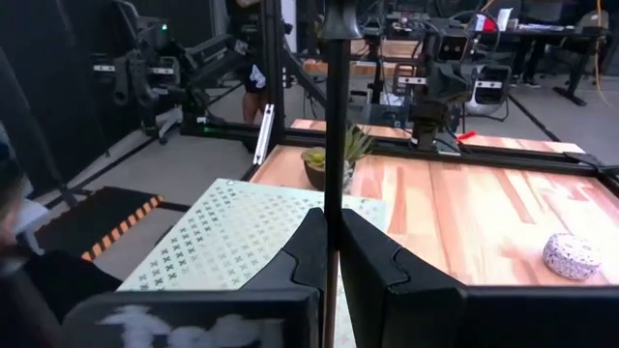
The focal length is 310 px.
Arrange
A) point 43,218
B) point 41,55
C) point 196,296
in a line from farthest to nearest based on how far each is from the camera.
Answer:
1. point 41,55
2. point 43,218
3. point 196,296

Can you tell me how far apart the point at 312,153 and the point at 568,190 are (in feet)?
1.704

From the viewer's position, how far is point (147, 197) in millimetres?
2148

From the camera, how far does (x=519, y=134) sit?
2865 mm

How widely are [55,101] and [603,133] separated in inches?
178.85

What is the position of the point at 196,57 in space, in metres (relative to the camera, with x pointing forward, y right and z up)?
(0.803, -0.284, 0.291)

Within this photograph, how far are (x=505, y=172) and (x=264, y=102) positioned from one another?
576 mm

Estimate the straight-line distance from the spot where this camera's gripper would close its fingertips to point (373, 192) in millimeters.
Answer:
529

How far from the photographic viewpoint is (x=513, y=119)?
3188 millimetres

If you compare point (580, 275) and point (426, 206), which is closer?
point (580, 275)

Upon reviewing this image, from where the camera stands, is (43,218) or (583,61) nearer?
(43,218)

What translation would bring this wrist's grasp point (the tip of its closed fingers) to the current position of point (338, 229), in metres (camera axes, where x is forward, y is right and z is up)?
(-0.010, -0.001, 0.000)

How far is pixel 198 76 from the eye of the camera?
0.807 meters

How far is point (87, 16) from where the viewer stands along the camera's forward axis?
241.0 centimetres

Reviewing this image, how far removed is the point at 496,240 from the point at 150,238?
182.3 cm

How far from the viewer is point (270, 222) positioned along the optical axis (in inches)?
13.24

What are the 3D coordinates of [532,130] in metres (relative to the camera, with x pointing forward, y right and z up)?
(2.944, 2.118, 0.381)

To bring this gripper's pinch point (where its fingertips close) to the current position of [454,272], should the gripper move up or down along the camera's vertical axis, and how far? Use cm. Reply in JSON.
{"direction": "down", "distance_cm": 12.6}

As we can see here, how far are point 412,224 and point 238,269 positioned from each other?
35.6cm

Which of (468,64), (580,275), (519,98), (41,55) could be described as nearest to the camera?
(580,275)

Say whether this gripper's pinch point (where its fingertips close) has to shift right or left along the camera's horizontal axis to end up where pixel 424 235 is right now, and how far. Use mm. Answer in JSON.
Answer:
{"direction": "right", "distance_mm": 180}

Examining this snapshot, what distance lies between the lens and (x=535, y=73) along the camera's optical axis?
13.648 ft

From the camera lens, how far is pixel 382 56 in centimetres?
170.8

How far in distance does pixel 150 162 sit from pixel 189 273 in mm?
2689

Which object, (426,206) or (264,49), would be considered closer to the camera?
(426,206)

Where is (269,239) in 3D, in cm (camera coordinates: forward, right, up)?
(31.4, -3.8, -6.7)

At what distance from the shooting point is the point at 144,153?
9.261 feet
